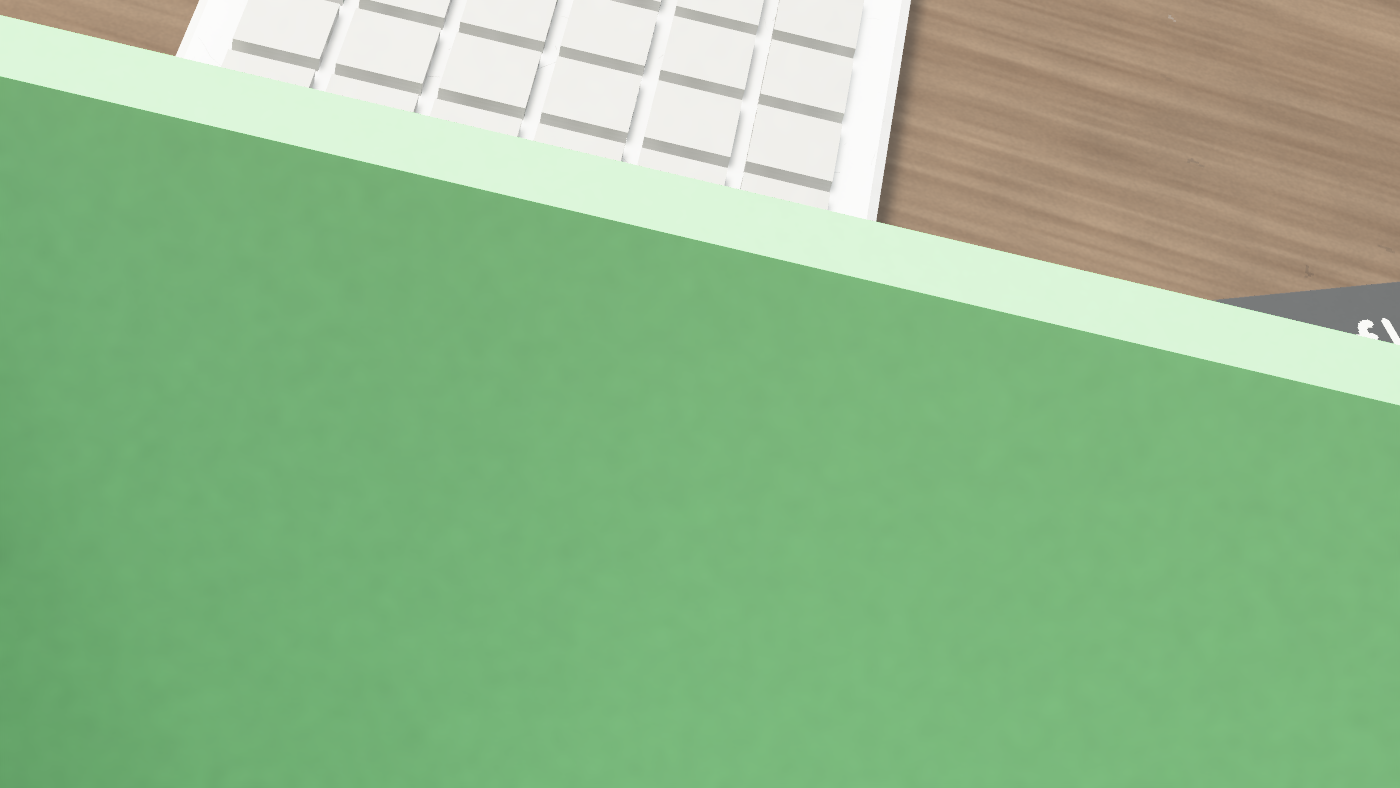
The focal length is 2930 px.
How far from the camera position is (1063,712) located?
254 millimetres

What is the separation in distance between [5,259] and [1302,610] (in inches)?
4.27

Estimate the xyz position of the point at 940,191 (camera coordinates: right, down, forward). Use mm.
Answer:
(46, -39, 558)

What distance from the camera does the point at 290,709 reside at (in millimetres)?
270

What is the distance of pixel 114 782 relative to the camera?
282 millimetres

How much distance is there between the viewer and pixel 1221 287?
55.4 cm

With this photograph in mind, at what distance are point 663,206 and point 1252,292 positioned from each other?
35.0cm

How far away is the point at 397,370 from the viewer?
9.24 inches

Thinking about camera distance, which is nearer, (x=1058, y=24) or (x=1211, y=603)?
(x=1211, y=603)

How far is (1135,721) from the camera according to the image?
0.25m

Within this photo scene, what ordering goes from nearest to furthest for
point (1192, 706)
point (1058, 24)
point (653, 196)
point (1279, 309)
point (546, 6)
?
point (653, 196) → point (1192, 706) → point (1279, 309) → point (546, 6) → point (1058, 24)

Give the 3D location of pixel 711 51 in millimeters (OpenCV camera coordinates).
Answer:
(2, -64, 547)

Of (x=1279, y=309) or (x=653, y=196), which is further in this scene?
(x=1279, y=309)

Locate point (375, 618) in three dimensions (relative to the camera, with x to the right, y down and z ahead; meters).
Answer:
(-0.029, 0.020, 0.258)

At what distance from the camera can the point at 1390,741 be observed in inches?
9.84

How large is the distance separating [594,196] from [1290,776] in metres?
0.08

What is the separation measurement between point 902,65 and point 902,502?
0.35 meters

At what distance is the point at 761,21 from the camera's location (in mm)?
560

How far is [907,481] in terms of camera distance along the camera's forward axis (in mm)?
235

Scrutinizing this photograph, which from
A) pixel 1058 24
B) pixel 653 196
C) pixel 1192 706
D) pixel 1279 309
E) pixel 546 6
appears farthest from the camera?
pixel 1058 24

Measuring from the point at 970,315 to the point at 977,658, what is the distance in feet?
0.13

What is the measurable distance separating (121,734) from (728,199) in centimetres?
9.1

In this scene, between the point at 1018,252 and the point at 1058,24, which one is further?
the point at 1058,24
